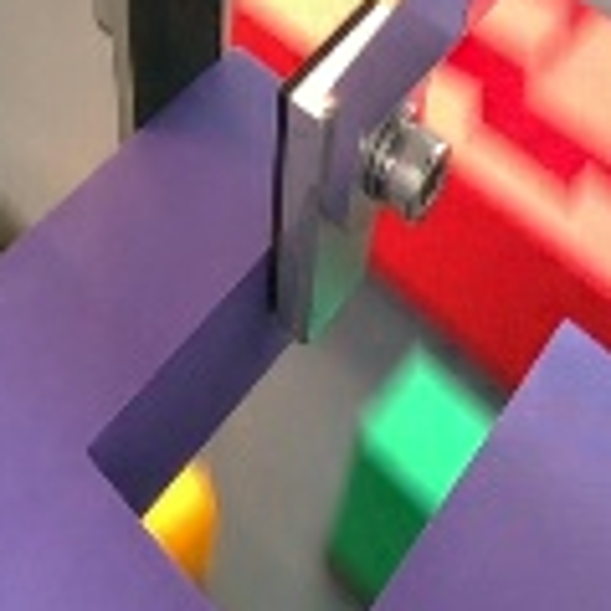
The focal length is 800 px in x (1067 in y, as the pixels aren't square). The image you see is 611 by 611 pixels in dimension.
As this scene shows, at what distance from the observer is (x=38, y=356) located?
0.409 feet

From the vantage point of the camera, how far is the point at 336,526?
0.802 ft

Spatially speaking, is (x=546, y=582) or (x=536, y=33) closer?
(x=546, y=582)

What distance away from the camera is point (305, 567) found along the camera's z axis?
0.25 metres

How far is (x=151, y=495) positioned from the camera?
140mm

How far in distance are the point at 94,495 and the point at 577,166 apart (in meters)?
0.26

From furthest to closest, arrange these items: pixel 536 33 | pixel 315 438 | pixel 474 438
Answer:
pixel 536 33, pixel 315 438, pixel 474 438

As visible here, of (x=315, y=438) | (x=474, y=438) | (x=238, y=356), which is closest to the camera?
(x=238, y=356)

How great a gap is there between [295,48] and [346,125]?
18.9 cm

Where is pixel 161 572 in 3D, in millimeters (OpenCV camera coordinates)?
(-21, 29, 112)

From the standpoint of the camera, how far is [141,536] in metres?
0.11

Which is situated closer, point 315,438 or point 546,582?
point 546,582

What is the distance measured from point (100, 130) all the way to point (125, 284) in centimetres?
22.2

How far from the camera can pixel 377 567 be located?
0.24 metres

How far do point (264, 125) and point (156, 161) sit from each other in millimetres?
22

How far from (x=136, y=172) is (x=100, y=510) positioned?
5.2 cm

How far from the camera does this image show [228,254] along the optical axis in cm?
14.0

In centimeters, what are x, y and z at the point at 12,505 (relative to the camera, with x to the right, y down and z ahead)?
(-4.3, 2.2, 11.3)

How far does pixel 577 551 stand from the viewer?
0.12 m

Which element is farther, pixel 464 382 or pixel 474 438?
pixel 464 382

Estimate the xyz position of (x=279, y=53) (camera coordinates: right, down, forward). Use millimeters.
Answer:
(-11, -71, 311)

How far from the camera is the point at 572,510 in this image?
125 mm

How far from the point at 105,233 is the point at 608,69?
0.26m
